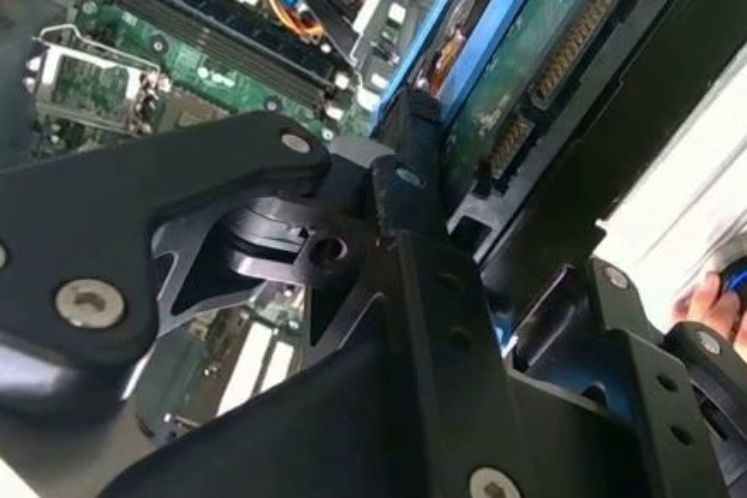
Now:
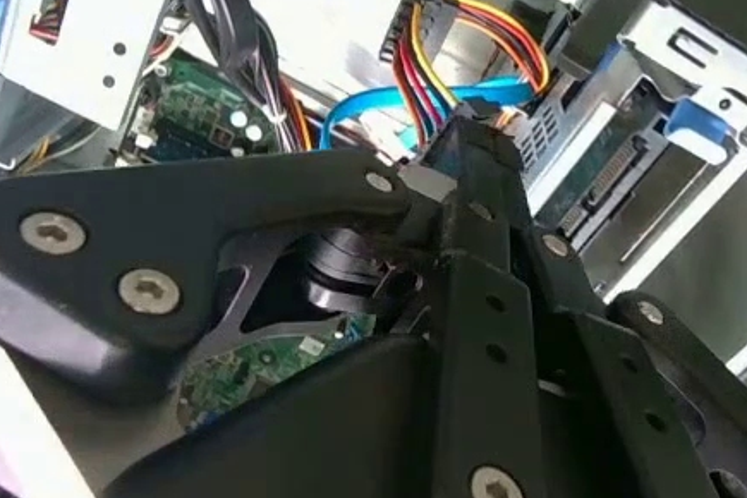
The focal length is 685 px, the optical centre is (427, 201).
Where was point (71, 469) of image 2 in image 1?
on the gripper
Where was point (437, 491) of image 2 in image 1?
on the gripper
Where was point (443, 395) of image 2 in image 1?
on the gripper
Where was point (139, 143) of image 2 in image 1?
out of view
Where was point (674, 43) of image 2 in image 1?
out of view
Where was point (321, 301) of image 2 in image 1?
moved
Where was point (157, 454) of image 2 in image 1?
on the gripper
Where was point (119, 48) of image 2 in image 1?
out of view
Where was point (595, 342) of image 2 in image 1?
on the gripper
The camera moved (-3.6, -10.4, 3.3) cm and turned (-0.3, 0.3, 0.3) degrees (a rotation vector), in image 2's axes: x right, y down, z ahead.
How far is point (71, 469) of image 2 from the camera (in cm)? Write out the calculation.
In image 1: it moves with the camera, so can't triangulate
Depth ≈ 6.1 cm
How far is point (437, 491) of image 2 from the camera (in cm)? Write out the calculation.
In image 1: it moves with the camera, so can't triangulate
Depth ≈ 6.1 cm
